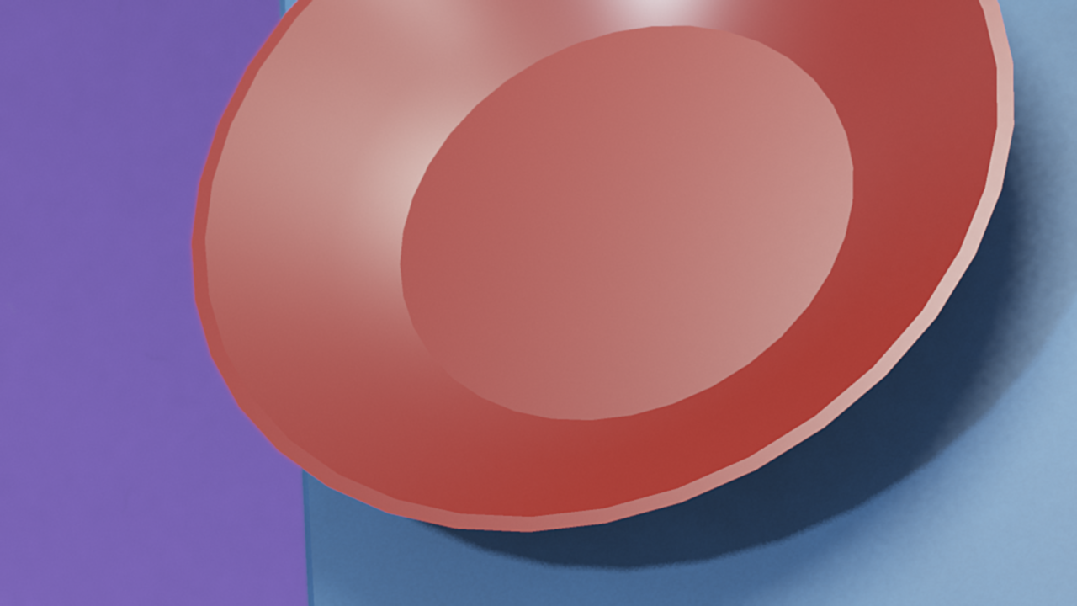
Find the real distance, not the image one, between the plate at x=586, y=237 and the surface at x=620, y=194. 0.011m
Find the real distance, not the image one, between the surface at x=590, y=299 and the surface at x=394, y=352. 0.039m
Find the real distance, not the image one, between the surface at x=757, y=139 and the surface at x=844, y=23. 0.028m
